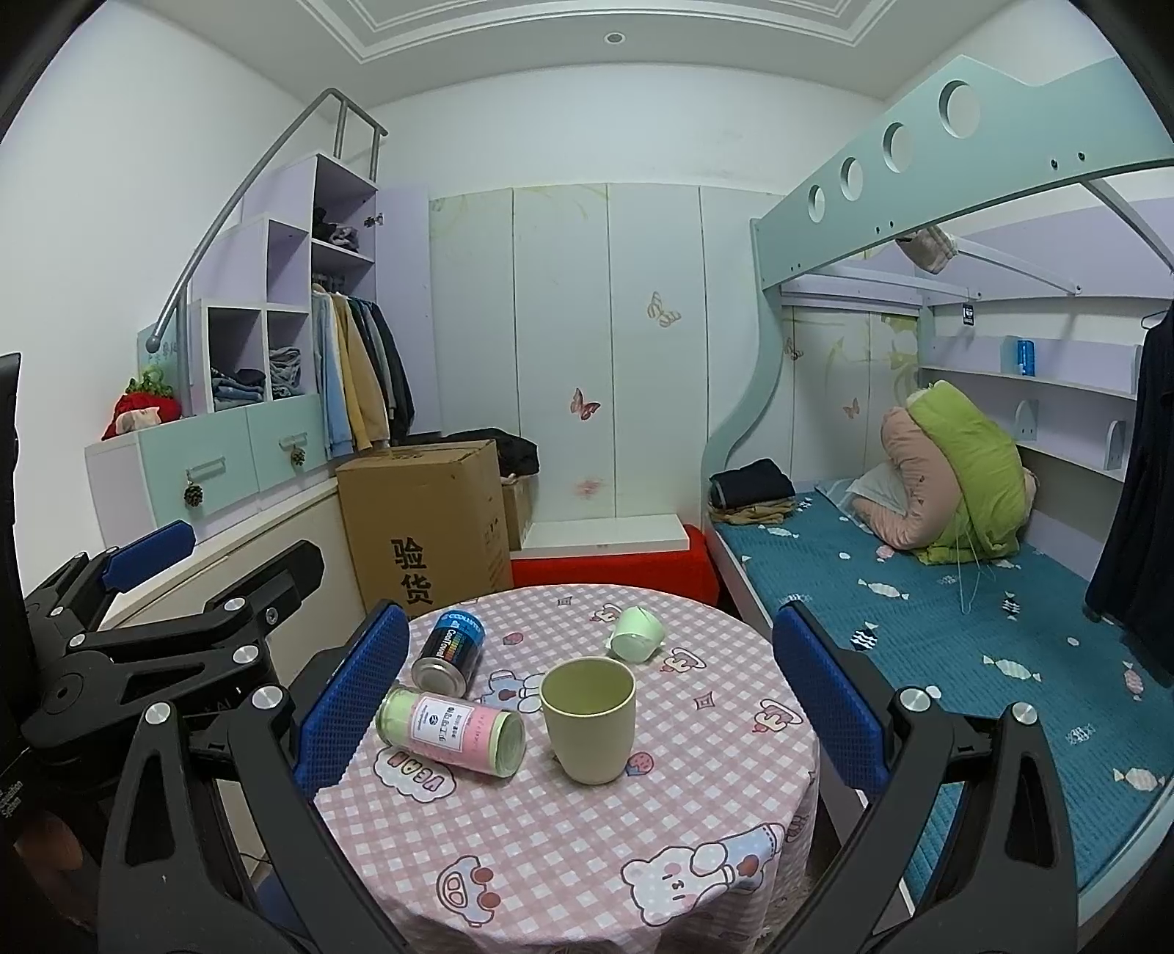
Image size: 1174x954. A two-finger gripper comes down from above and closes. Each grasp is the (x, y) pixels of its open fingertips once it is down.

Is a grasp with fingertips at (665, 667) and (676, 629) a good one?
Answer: No

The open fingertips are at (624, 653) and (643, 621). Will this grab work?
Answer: Yes

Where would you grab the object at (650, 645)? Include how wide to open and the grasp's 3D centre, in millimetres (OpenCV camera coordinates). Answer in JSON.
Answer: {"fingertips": [[604, 633], [673, 639]], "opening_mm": 86, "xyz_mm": [64, 194, 526]}

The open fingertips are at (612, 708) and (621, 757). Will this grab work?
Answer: Yes

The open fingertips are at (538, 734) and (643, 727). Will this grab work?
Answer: Yes

